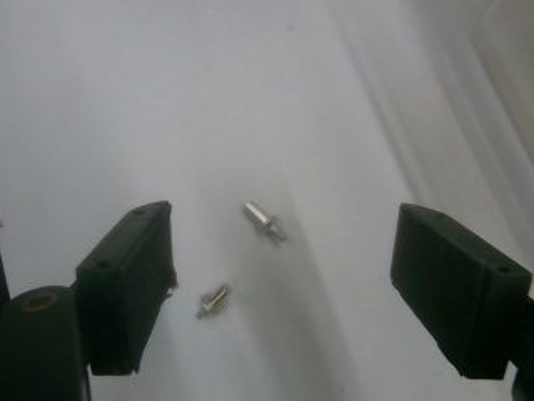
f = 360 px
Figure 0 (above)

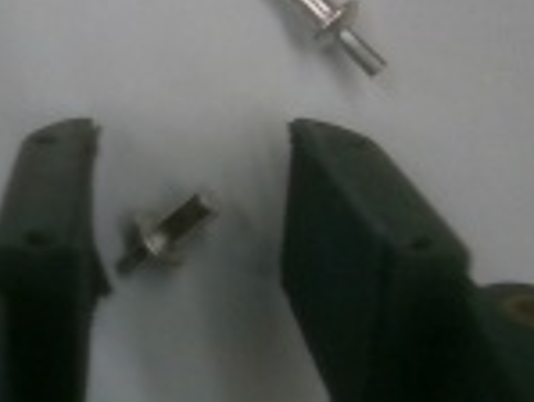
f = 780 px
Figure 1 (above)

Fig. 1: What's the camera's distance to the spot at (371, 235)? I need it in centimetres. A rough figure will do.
approximately 8 cm
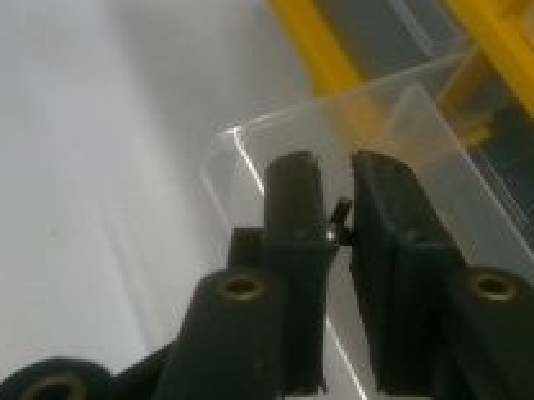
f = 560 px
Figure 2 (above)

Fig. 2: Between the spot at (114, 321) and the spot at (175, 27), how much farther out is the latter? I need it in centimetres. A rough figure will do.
approximately 7 cm
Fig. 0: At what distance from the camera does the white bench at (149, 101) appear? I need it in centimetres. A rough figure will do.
approximately 16 cm
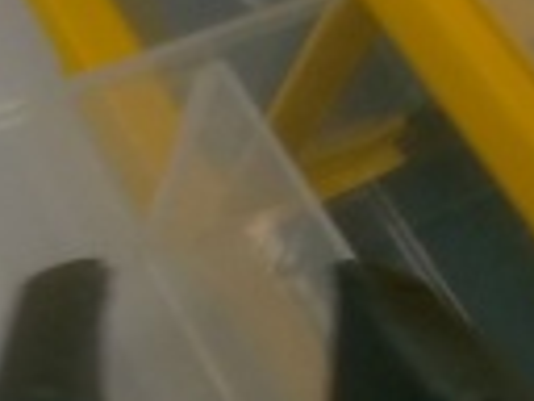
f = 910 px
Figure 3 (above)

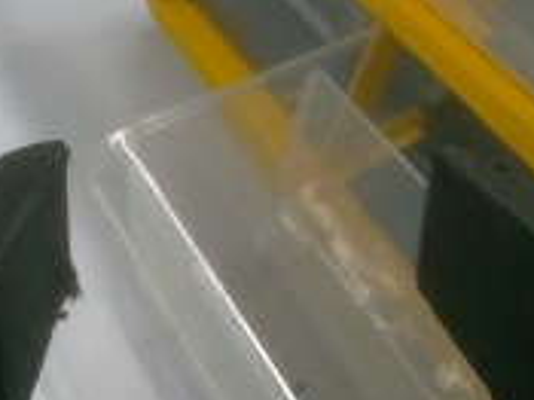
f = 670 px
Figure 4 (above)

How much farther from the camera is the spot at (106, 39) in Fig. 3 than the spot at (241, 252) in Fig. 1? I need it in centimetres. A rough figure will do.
13 cm
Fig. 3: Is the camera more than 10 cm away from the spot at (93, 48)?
yes
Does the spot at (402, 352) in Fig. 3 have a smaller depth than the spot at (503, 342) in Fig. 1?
no
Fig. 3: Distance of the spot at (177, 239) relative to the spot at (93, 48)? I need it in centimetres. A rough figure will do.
approximately 7 cm
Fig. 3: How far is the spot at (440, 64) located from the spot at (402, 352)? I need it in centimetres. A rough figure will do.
approximately 7 cm
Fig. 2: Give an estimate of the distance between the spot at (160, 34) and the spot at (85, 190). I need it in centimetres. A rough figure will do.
approximately 10 cm
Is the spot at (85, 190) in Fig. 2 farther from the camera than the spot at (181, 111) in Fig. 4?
yes
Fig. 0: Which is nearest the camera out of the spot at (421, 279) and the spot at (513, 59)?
the spot at (421, 279)
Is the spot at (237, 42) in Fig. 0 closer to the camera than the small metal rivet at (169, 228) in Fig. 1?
no
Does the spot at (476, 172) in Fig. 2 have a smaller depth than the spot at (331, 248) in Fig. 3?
no
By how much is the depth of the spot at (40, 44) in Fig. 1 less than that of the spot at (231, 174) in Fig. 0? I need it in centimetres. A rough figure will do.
4 cm
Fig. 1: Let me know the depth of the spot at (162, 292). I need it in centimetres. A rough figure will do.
approximately 11 cm
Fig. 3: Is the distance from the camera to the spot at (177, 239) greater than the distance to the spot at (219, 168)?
yes
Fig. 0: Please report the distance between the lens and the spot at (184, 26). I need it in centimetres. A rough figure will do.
approximately 16 cm
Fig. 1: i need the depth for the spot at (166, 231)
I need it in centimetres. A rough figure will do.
approximately 11 cm
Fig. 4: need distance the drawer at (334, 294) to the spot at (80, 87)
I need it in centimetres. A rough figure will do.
approximately 16 cm
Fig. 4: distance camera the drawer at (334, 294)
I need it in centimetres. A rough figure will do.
approximately 28 cm
